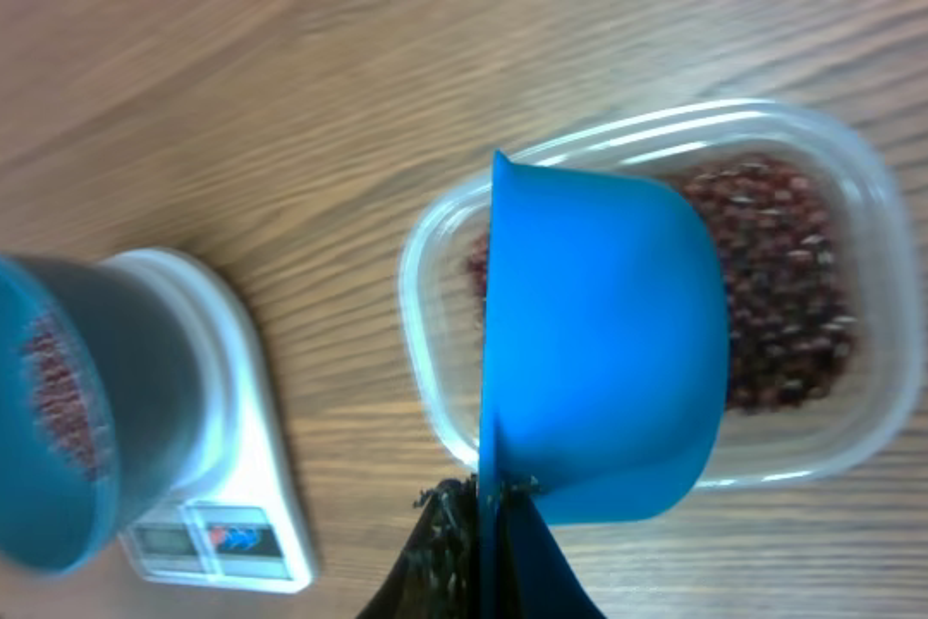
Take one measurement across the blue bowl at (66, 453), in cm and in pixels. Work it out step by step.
Actual size: about 15.4 cm
Edges: (75, 263), (75, 566)
Apparent size = 566 - 263 = 303 px
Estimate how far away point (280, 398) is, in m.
0.338
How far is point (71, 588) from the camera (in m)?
0.462
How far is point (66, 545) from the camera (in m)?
0.299
